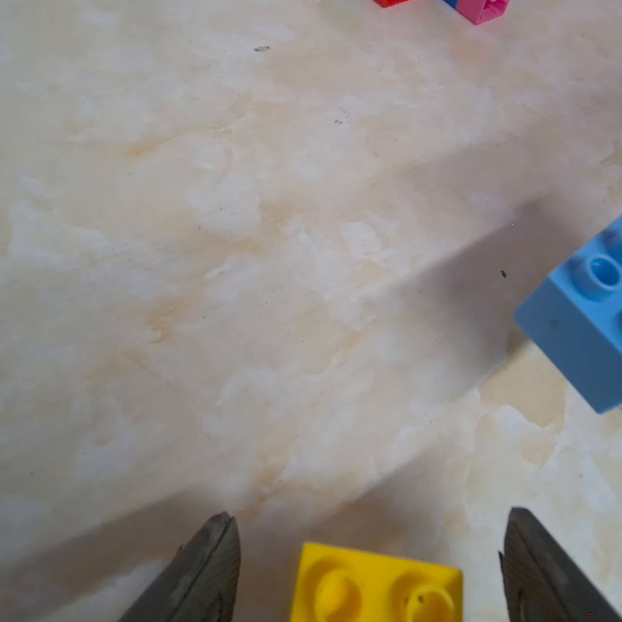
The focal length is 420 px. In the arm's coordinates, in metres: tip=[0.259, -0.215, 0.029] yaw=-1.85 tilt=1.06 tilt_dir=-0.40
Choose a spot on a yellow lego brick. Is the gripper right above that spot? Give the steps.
Yellow lego brick: pixel (373, 615)
Going straight down, the gripper lands at: (350, 545)
Error right in the image ≈ -0.001 m
Error up in the image ≈ -0.013 m
Image right, in the arm's axes = (cos(yaw), sin(yaw)) = (cos(-1.85), sin(-1.85)) = (-0.276, -0.961)
Image up, in the arm's axes = (-sin(yaw), cos(yaw)) = (0.961, -0.276)
Move = error right × image right + error up × image up = -0.001 × (-0.276, -0.961) + (-0.013) × (0.961, -0.276) = (-0.012, 0.005) m
Goal = tip + move = (0.259, -0.215) + (-0.012, 0.005) = (0.247, -0.210) m
Length of the move = √((-0.012)² + 0.005²) = 0.013 m
Lined up (within 0.02 m)? 0.013 < 0.02, so yes
